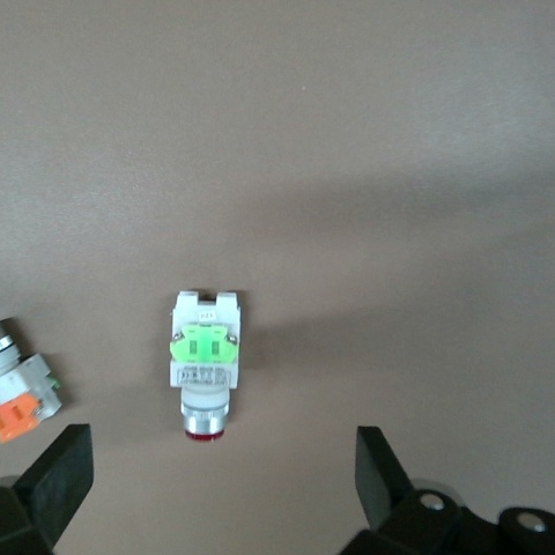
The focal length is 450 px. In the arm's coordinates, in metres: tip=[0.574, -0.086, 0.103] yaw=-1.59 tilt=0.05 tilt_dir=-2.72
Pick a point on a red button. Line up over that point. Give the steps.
Red button: pixel (207, 365)
Where the gripper would land: (230, 374)
Error right in the image ≈ -0.013 m
Error up in the image ≈ 0.005 m
Image right, in the arm's axes = (cos(yaw), sin(yaw)) = (cos(-1.59), sin(-1.59)) = (-0.019, -1.000)
Image up, in the arm's axes = (-sin(yaw), cos(yaw)) = (1.000, -0.019)
Move = error right · image right + error up · image up = -0.013 · (-0.019, -1.000) + 0.005 · (1.000, -0.019) = (0.005, 0.013) m
New position = tip + move = (0.574, -0.086) + (0.005, 0.013) = (0.579, -0.073) m
Distance to move = √(0.005² + 0.013²) = 0.014 m
Lined up already (within 0.02 m)? 0.014 < 0.02, so yes
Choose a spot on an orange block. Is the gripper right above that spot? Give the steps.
Orange block: pixel (4, 387)
Where the gripper would land: (230, 374)
Error right in the image ≈ -0.124 m
Error up in the image ≈ -0.003 m
Image right, in the arm's axes = (cos(yaw), sin(yaw)) = (cos(-1.59), sin(-1.59)) = (-0.019, -1.000)
Image up, in the arm's axes = (-sin(yaw), cos(yaw)) = (1.000, -0.019)
Move = error right · image right + error up · image up = -0.124 · (-0.019, -1.000) + (-0.003) · (1.000, -0.019) = (-0.001, 0.124) m
New position = tip + move = (0.574, -0.086) + (-0.001, 0.124) = (0.573, 0.038) m
Distance to move = √((-0.001)² + 0.124²) = 0.124 m
Lined up (within 0.02 m)? 0.124 ≥ 0.02, so no
